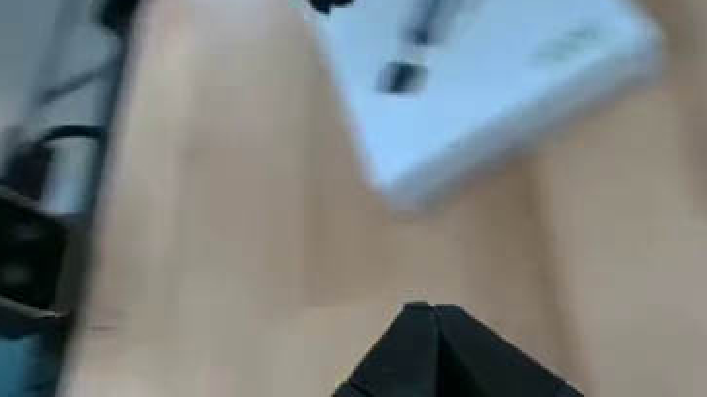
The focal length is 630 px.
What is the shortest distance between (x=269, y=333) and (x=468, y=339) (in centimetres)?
11.8

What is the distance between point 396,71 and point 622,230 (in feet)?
0.28

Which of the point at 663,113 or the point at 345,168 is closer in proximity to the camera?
the point at 663,113

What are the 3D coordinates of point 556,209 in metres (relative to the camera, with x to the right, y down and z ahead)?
(0.054, 0.003, 0.167)

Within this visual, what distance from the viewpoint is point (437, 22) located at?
20.5 cm

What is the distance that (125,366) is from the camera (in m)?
0.22

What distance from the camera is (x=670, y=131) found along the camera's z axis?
16.1 centimetres

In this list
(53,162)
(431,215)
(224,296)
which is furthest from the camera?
(53,162)

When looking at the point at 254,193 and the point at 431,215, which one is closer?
the point at 431,215

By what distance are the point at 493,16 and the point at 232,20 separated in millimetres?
144

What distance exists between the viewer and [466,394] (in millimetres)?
79

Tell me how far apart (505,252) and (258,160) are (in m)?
0.11

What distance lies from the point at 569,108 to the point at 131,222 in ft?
0.58

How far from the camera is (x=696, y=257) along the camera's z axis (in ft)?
0.47

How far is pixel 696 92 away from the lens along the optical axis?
0.534 feet

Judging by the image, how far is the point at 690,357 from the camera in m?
0.13

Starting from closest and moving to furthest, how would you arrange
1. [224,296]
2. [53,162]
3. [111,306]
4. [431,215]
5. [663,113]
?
[663,113]
[431,215]
[224,296]
[111,306]
[53,162]

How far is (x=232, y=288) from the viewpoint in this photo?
21.3cm

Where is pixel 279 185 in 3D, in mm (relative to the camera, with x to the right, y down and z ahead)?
(-26, -4, 226)

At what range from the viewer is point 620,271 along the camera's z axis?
15.0 cm

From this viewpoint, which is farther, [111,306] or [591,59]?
[111,306]

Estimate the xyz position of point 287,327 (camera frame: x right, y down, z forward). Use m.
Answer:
(-0.020, 0.040, 0.194)

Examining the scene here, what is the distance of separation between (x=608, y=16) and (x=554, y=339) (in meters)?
0.09
